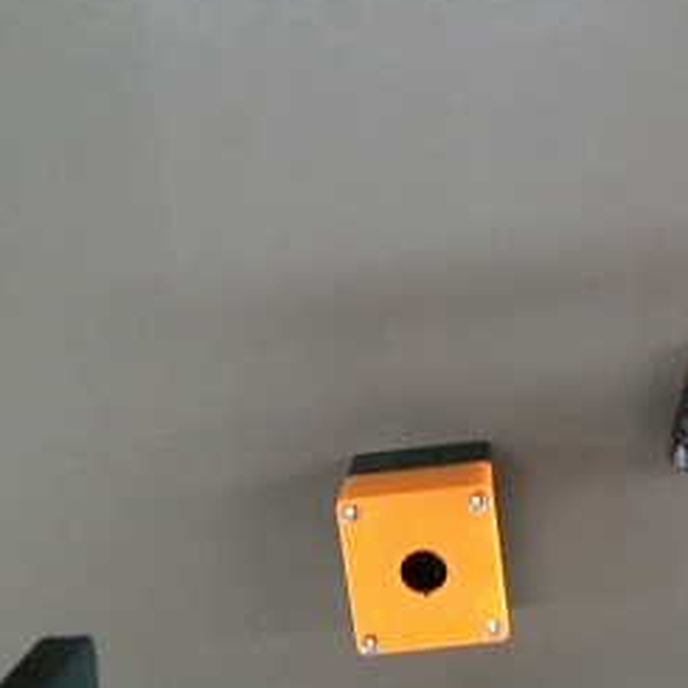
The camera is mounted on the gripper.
What's the orange box's width? Give it in centimeters. Number only.
7.3
How far is the orange box from where the picture was taken? Give it in centimeters. Number only.
50.2
